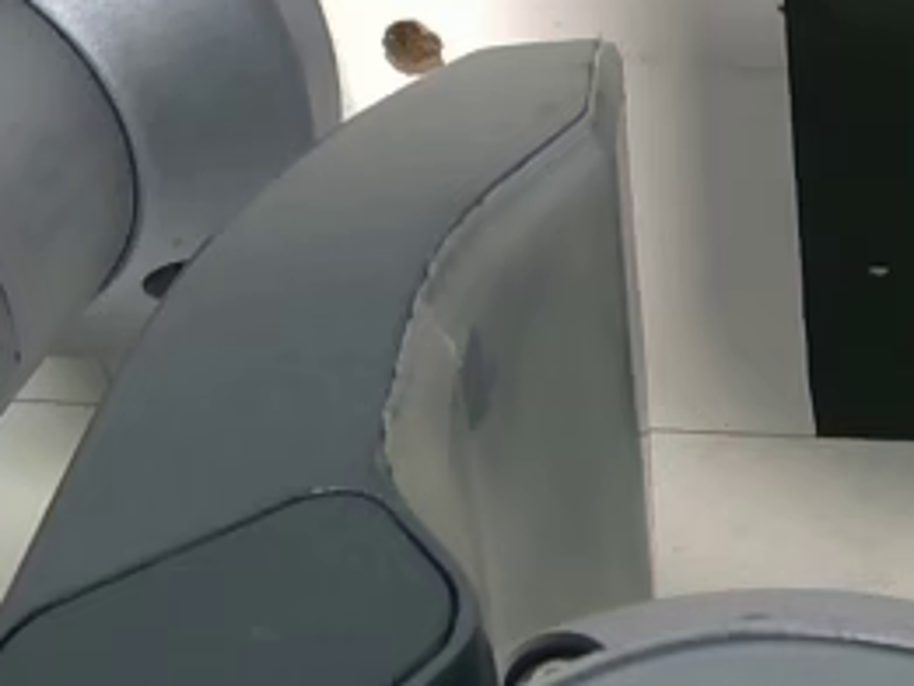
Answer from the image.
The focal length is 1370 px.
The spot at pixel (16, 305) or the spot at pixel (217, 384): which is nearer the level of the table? The spot at pixel (16, 305).
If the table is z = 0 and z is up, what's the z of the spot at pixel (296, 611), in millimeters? Approximately 121 mm.
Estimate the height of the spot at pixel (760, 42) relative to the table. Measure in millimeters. Approximately 0 mm.
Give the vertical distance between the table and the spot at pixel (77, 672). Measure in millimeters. Approximately 125 mm.
